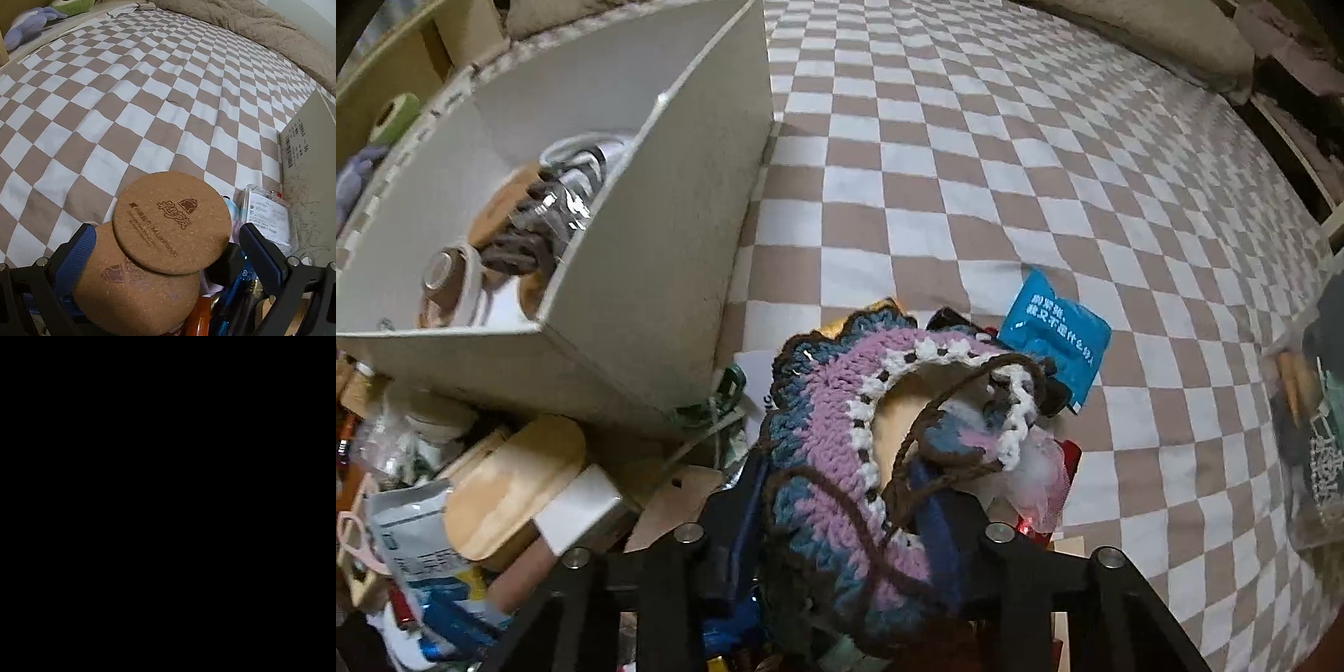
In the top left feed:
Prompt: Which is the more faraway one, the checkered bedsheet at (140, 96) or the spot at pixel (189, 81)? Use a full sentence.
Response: Comparing how far the checkered bedsheet at (140, 96) and the spot at pixel (189, 81) are from the camera, the farther is the spot at pixel (189, 81).

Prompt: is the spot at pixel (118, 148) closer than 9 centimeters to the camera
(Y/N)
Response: N

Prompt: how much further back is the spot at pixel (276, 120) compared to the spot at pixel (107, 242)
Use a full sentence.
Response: The range offset of the spot at pixel (276, 120) beyond the spot at pixel (107, 242) is 17.3 centimeters.

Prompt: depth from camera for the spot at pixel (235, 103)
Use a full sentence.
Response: The spot at pixel (235, 103) is at a depth of 28.1 centimeters.

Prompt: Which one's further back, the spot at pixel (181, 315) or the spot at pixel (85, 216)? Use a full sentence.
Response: Comparing the spot at pixel (85, 216) and the spot at pixel (181, 315), the more distant object is the spot at pixel (85, 216).

